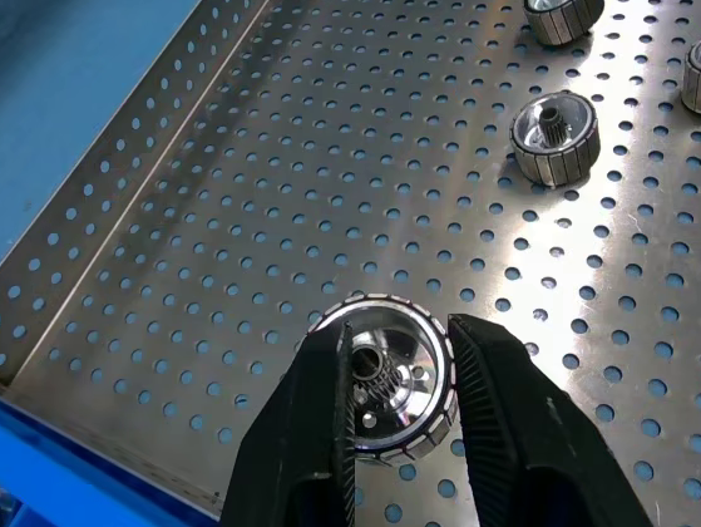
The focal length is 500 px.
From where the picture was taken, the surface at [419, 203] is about 249 millimeters away.
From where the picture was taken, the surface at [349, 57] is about 316 millimeters away.
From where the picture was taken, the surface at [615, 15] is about 280 millimeters away.
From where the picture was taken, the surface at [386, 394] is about 103 millimeters away.
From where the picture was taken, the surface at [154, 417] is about 228 millimeters away.
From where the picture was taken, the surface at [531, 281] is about 217 millimeters away.
